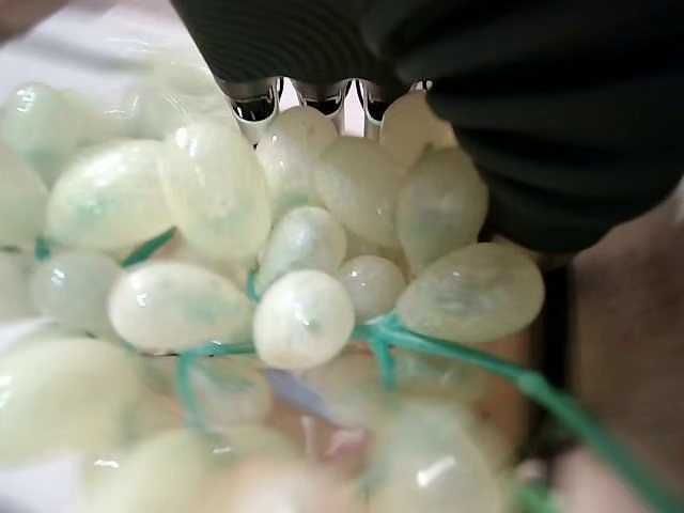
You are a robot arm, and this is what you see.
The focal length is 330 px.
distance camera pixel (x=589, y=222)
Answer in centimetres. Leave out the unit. 6
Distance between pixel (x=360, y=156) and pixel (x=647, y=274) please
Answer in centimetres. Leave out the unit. 8
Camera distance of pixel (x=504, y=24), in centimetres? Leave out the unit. 4
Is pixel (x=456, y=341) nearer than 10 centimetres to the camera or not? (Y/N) Y
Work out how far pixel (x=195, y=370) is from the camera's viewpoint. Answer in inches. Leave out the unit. 4
